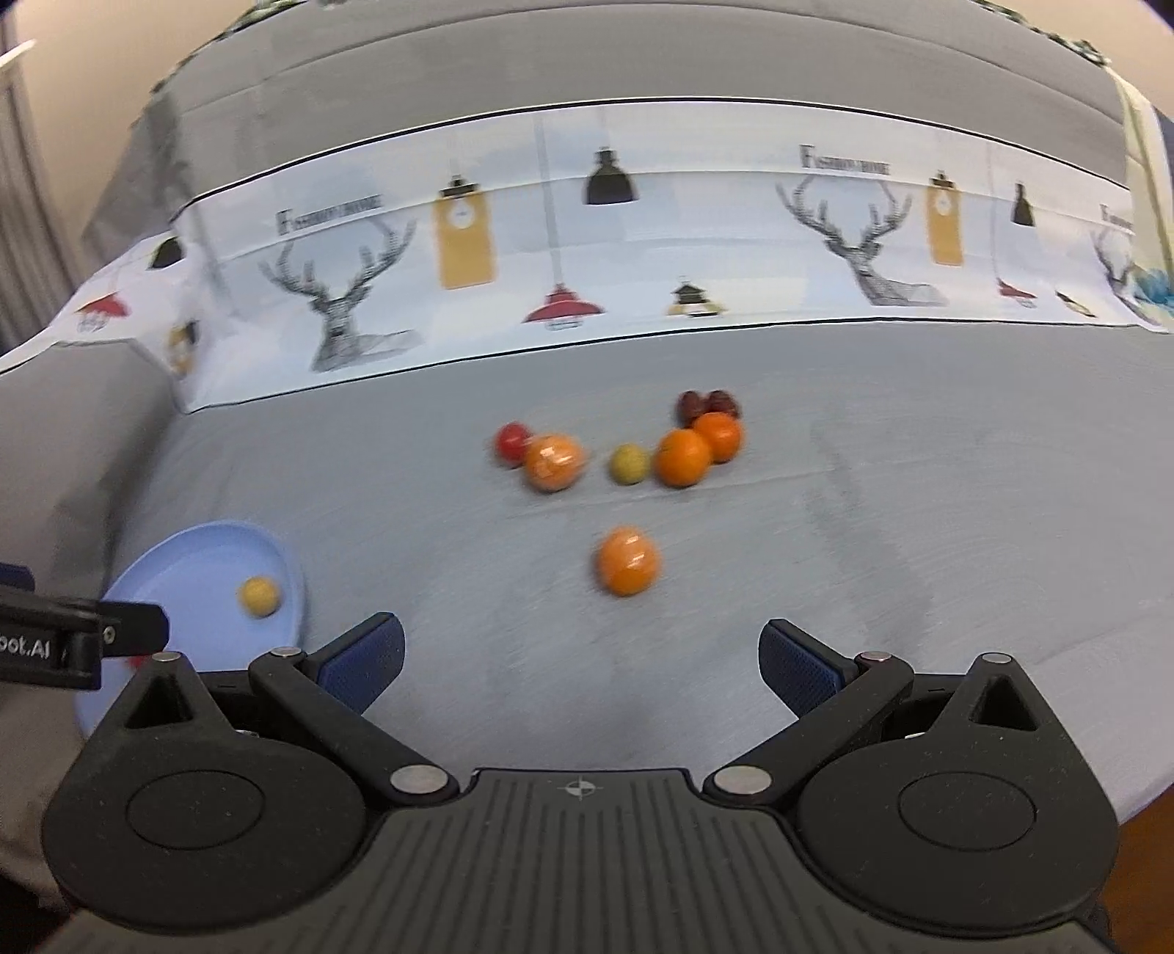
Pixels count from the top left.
Operator: Which way across the photo must the matt grey cloth located at 844,527 be dragged so that it reaches the lone orange located at 625,561? Pick right or left.
A. right
B. left
Robot: B
Operator: Robot gripper fingers open to 0.08 meters: is the lone orange located at 625,561 too wide to fit between them?
A. Yes
B. No
Robot: B
